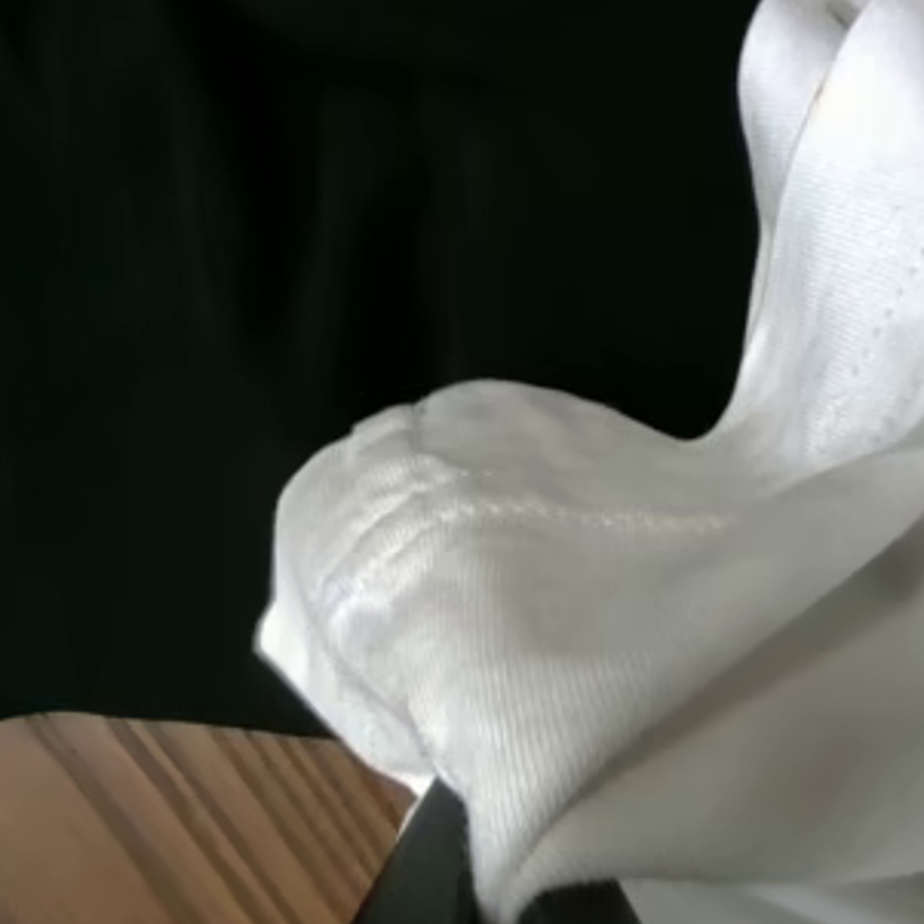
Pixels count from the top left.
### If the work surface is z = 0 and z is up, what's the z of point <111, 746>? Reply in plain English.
Relative to the work surface, the height of point <111, 746> is 0mm.

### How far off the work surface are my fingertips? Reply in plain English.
The fingertips are 85mm off the work surface.

